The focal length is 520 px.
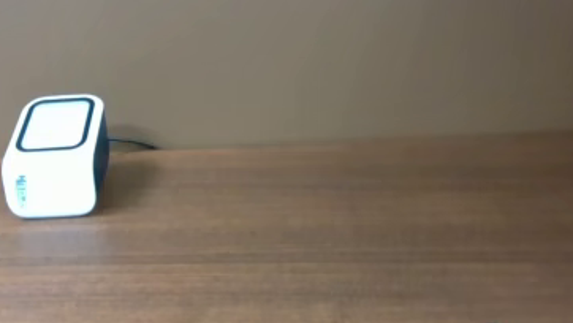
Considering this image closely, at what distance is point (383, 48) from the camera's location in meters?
0.611

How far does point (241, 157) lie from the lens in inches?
24.11

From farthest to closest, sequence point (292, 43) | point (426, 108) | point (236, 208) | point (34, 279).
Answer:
point (426, 108) → point (292, 43) → point (236, 208) → point (34, 279)

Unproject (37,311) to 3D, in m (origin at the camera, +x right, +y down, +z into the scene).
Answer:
(-0.188, 0.113, 0.368)

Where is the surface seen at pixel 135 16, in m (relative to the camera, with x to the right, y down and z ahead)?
(-0.171, -0.164, 0.565)

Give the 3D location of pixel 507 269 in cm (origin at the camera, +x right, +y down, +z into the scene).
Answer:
(17.1, 8.5, 42.4)

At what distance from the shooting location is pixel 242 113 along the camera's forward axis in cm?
62.9

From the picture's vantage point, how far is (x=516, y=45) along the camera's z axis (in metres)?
0.627

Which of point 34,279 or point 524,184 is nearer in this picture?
point 34,279

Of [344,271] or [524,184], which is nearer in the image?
[344,271]

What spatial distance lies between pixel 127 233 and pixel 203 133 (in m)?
0.204

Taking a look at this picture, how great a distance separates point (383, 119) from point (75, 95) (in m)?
0.367

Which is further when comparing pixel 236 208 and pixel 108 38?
pixel 108 38

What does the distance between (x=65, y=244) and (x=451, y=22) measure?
478 millimetres

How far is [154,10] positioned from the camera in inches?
22.19

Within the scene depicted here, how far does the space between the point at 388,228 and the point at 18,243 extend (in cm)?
33.9

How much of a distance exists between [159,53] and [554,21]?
45.3 centimetres

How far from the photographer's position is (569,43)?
63.3cm

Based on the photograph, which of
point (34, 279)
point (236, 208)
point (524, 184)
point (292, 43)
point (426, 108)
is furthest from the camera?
point (426, 108)

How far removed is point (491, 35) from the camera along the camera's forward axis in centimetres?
61.9

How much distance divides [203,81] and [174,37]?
0.202ft

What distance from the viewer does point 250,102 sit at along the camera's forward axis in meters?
0.623

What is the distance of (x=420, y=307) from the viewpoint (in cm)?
38.2
